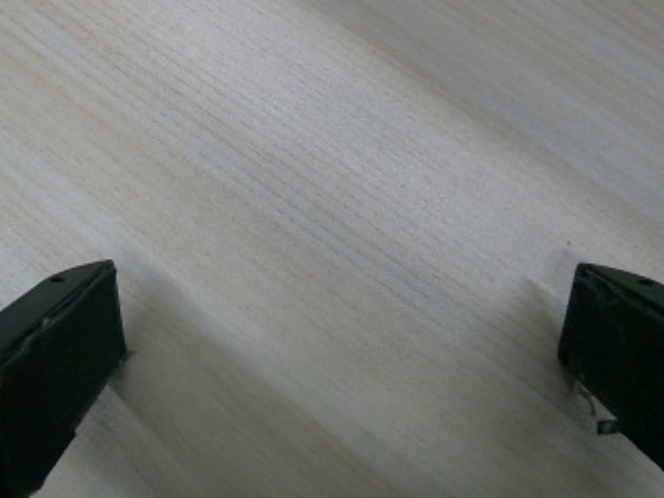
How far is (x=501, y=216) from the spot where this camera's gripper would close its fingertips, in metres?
0.04

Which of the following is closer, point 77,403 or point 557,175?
point 77,403

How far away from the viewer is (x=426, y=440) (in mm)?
104

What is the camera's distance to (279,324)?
0.350 feet

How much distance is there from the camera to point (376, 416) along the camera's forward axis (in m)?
0.10

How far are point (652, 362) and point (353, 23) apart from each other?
0.341 feet

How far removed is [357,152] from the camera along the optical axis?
0.12m

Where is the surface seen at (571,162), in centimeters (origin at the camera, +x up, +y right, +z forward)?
(2.2, 6.1, 11.9)

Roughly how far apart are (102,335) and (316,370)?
1.89 inches

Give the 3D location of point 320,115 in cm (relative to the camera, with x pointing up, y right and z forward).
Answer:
(3.5, -0.3, 11.8)

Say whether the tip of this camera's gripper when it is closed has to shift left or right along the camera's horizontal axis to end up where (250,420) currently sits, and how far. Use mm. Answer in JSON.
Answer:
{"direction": "left", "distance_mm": 20}

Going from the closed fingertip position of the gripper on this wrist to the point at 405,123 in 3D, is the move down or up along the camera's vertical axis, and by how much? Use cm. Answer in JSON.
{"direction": "up", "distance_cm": 3.9}

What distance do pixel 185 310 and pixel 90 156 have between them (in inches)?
1.88

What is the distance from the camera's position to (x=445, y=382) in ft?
0.35

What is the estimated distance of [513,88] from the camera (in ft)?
0.40

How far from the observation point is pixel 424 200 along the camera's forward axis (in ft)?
0.38

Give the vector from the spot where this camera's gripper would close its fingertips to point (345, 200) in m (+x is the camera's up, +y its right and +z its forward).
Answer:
(0.019, 0.002, 0.001)

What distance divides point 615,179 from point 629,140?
0.039 feet

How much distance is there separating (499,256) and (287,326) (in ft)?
0.18

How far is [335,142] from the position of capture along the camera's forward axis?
117 mm

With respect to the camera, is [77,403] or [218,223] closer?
[77,403]

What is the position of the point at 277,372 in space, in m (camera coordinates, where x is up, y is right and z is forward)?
(-0.029, -0.013, 0.105)

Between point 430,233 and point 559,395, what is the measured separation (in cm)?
4.7

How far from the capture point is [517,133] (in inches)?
4.72
